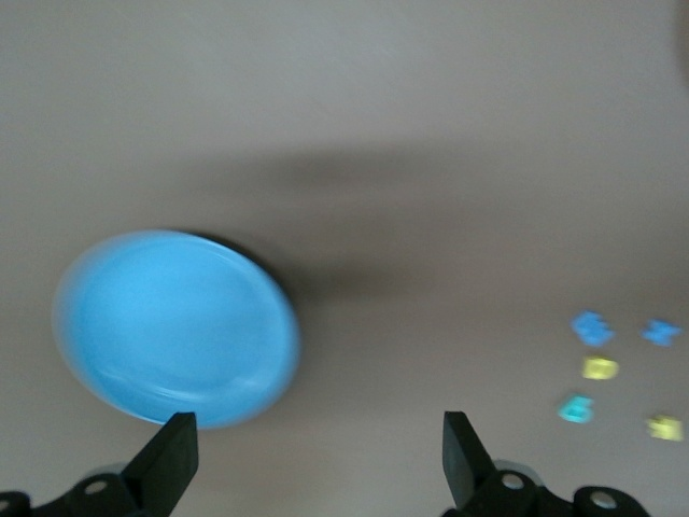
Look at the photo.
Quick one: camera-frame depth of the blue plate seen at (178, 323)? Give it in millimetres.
about 391 mm
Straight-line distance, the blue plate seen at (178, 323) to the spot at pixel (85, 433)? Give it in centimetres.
about 17.4 cm
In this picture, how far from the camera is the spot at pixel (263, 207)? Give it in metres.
about 0.363 m
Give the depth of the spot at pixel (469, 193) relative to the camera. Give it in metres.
about 0.370 m
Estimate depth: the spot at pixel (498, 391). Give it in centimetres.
about 44.6 cm
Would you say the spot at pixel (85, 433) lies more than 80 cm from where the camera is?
no
